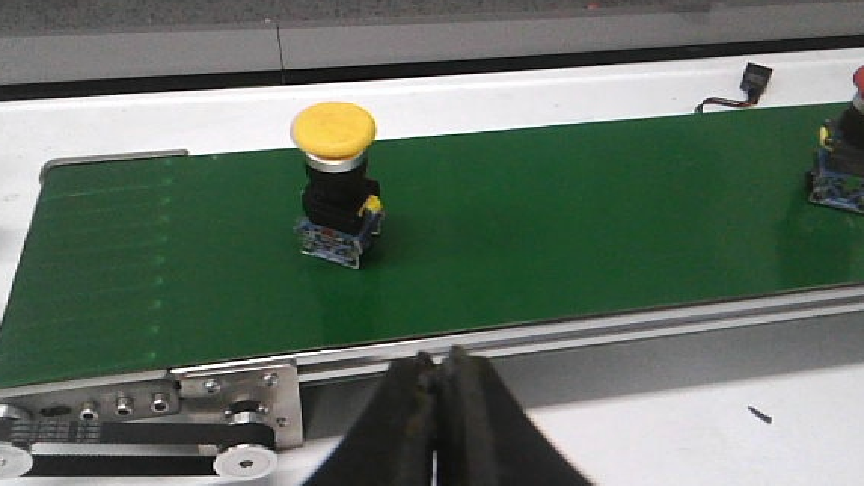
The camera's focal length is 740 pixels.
Input: Sweeping across the picture rightward, which of the green conveyor belt at (160, 261) or the yellow button at (335, 132) gets touched last?
Output: the yellow button
Input: A person stands across from the camera looking straight at it. To that person, is the green conveyor belt at (160, 261) on the left or right side of the yellow button at (335, 132)?
Output: right
